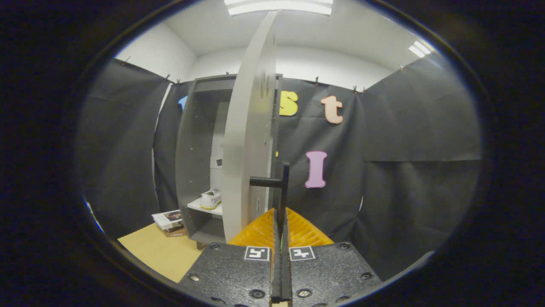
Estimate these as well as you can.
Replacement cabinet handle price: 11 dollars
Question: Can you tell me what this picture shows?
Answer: A fisheye view of a grey cabinet with its door open, in front of black sheeting with colourful letters on it, with a dark gripper at the bottom.

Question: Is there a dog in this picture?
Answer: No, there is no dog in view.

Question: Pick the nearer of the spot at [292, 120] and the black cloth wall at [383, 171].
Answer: the black cloth wall at [383, 171]

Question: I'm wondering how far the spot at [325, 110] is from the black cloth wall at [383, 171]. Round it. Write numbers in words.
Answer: sixty-eight centimetres

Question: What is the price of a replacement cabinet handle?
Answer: 11 dollars

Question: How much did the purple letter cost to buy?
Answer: I can't tell from the photo.

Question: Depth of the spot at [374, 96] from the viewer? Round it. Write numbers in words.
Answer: seventy-three centimetres

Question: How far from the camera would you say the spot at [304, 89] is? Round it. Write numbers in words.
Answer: ninety-nine centimetres

